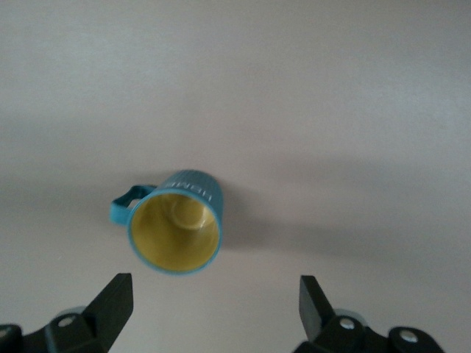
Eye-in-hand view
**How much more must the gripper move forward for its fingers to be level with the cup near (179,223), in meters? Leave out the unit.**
0.179

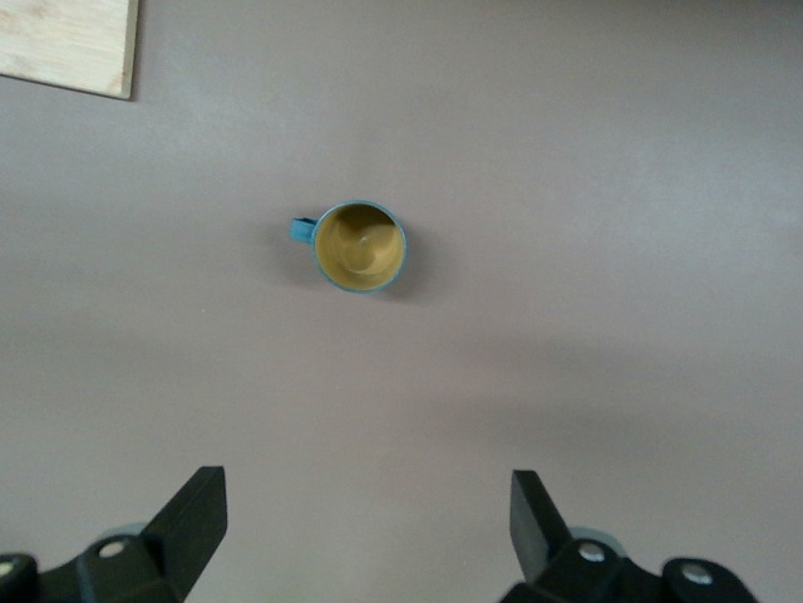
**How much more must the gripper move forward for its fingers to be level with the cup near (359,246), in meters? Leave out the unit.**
0.363

